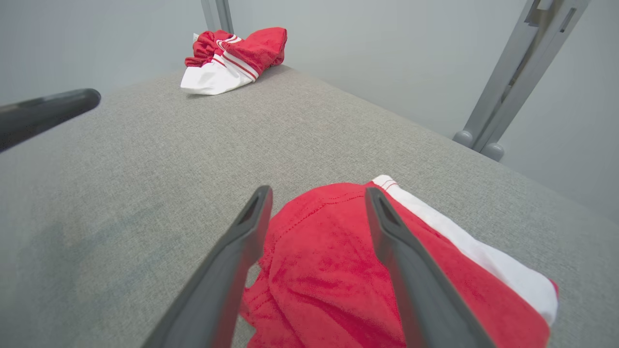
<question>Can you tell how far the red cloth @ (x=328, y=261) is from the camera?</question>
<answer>14.2cm.</answer>
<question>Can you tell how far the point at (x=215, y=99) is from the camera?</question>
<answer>37.1cm.</answer>
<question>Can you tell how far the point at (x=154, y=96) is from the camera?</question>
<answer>38.7cm.</answer>
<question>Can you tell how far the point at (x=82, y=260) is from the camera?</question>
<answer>19.6cm.</answer>
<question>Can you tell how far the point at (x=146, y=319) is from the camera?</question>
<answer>16.2cm.</answer>
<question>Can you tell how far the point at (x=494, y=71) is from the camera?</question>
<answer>46.2cm.</answer>
